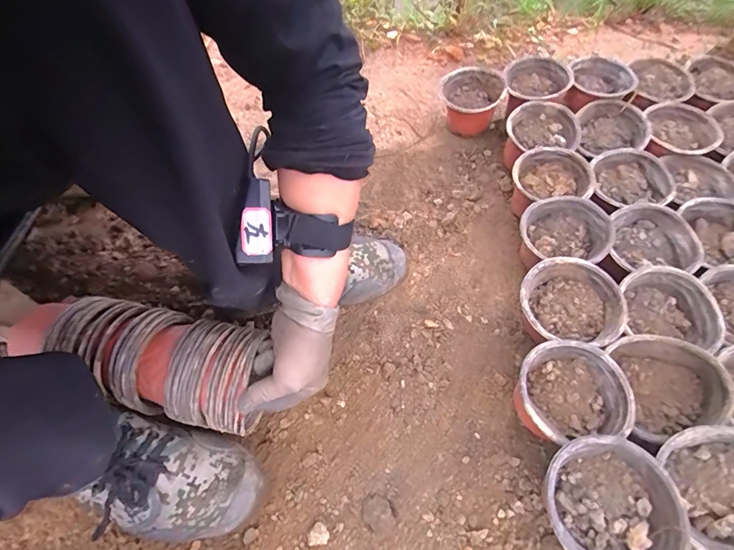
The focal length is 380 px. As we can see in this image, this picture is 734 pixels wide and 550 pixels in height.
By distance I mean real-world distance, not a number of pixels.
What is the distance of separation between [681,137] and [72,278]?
865 millimetres

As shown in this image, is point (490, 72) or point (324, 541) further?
point (490, 72)

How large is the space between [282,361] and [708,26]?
1216 millimetres

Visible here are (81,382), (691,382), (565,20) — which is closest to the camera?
(81,382)

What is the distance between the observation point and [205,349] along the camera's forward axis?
340mm

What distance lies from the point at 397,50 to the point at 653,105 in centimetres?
46.1

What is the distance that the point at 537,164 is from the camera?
1.686 feet

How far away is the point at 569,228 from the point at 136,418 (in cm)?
51.1

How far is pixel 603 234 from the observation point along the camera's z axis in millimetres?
441

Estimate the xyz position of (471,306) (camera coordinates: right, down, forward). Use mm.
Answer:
(128, 38, 462)

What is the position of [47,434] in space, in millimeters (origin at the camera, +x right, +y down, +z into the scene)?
(-195, 98, 230)

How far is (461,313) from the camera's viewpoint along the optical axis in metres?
0.457

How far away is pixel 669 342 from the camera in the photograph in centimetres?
35.7

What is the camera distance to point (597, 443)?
31.2 cm

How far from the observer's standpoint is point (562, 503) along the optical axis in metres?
0.317

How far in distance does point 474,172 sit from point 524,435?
14.88 inches

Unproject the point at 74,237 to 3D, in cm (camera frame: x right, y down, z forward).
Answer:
(-42.0, -5.4, 54.2)

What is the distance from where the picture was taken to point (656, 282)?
0.410 meters

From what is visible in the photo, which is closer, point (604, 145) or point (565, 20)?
point (604, 145)

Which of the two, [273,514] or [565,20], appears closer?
[273,514]

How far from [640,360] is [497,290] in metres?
0.161

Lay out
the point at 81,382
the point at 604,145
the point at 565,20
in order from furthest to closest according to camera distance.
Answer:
the point at 565,20
the point at 604,145
the point at 81,382

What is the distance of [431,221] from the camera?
20.95 inches
